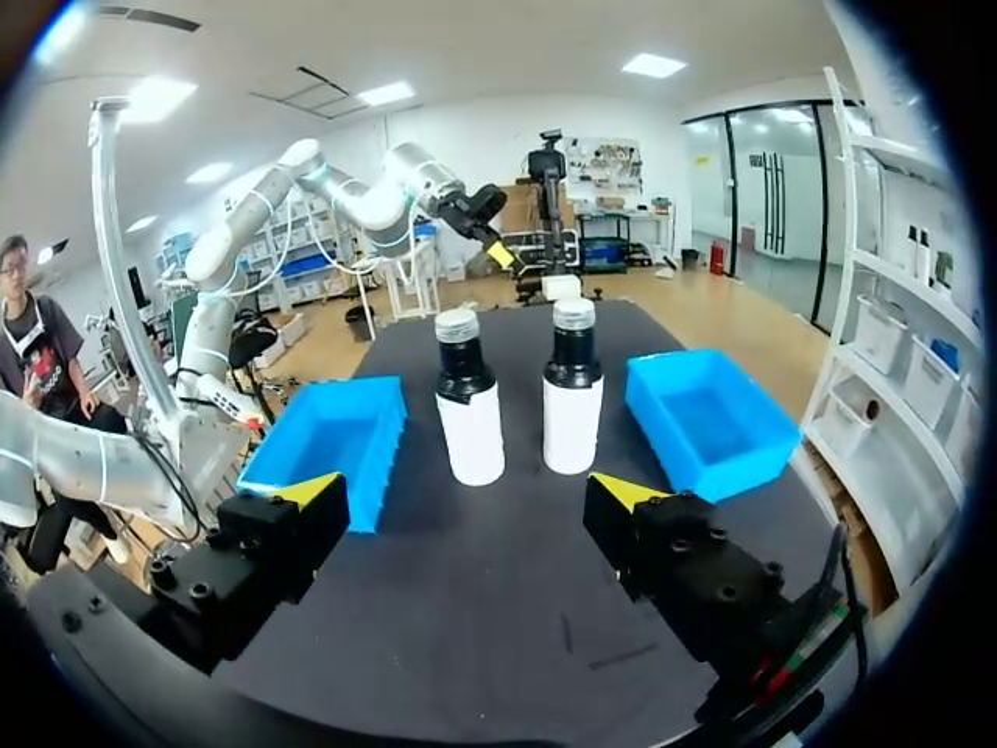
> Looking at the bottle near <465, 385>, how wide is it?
59 millimetres.
